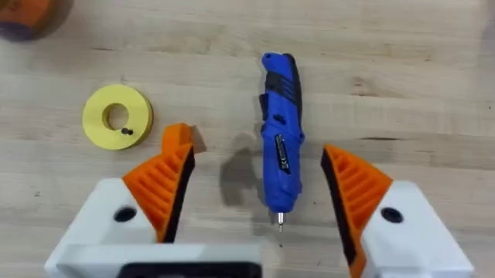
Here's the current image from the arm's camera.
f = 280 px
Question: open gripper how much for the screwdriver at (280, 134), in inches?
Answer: 2.1

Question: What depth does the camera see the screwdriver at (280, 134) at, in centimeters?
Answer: 34.8

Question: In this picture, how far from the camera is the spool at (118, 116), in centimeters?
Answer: 39.3

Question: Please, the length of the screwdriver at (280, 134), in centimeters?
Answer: 20.2

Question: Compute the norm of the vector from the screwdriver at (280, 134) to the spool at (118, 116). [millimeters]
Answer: 226

